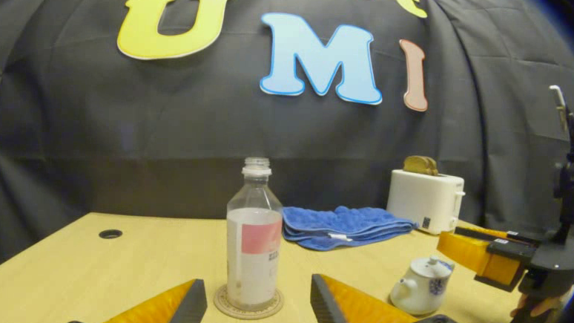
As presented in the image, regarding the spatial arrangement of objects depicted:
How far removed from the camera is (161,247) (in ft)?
1.35

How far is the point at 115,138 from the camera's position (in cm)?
51.5

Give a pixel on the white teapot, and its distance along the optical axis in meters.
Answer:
[420,286], 0.228 meters

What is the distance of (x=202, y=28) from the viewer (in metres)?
0.56

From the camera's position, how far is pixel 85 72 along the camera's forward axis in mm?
462

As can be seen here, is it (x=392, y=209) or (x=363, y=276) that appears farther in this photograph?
(x=392, y=209)

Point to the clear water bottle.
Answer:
[253, 233]

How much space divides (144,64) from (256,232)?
0.60m

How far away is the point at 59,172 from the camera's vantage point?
0.46 meters

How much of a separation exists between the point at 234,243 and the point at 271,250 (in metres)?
0.04

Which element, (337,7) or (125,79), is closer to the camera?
(125,79)

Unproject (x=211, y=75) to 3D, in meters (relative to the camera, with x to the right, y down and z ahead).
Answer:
(-0.194, -0.268, 0.580)

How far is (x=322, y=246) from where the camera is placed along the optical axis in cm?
48.6

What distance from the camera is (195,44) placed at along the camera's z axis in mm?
555

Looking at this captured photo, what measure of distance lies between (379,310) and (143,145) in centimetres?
63.3

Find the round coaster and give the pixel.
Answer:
[258,314]

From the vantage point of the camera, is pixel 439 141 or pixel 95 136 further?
pixel 439 141

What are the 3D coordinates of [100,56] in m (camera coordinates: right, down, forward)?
(-0.527, -0.373, 0.474)

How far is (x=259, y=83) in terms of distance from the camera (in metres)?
0.62

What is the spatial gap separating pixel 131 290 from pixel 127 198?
1.253 feet
